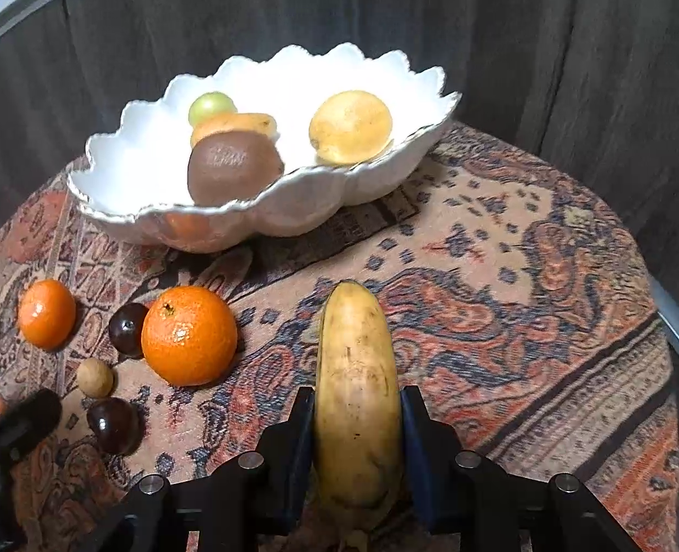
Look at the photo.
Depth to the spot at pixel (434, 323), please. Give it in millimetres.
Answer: 158 mm
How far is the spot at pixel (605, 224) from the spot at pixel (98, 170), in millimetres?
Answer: 384 mm
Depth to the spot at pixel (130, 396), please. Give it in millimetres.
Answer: 142 mm
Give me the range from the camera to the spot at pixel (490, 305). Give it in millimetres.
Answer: 162 mm
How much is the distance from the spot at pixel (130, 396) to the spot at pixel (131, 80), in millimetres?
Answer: 465 mm
